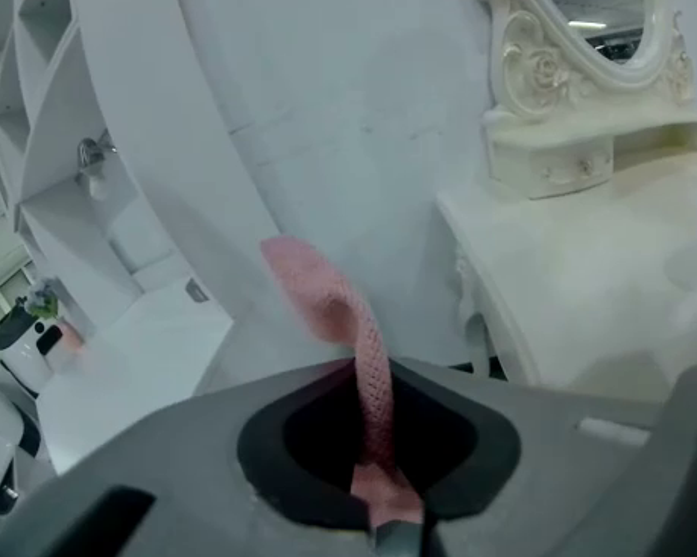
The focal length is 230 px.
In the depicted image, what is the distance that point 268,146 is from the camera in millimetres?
421

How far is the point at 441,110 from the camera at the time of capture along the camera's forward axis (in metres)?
0.332

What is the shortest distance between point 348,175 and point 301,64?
238 mm

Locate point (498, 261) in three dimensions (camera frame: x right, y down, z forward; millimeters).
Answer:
(170, -16, 228)

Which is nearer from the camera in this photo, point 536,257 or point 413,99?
point 536,257

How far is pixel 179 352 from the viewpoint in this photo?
1.154 feet

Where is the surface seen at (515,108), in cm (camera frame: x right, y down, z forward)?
(28.9, -29.2, 27.0)

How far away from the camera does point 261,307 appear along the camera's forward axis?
435 mm

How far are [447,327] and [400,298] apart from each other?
199 mm

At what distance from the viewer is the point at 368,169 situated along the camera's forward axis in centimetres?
42.5

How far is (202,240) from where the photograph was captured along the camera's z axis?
0.336m

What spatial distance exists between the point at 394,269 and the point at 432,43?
0.494 m

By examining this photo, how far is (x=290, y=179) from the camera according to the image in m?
0.461

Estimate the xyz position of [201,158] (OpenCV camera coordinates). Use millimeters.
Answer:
(-266, -203, 339)

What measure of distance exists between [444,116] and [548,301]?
0.368m

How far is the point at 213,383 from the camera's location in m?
0.305

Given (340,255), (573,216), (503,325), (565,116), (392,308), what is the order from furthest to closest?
1. (392,308)
2. (340,255)
3. (565,116)
4. (573,216)
5. (503,325)

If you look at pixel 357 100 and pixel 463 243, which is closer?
pixel 463 243

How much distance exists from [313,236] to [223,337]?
0.978 feet

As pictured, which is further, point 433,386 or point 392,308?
point 392,308

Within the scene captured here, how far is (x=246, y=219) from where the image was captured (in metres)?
0.432

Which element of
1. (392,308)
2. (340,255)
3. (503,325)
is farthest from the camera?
(392,308)

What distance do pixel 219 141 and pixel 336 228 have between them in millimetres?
308
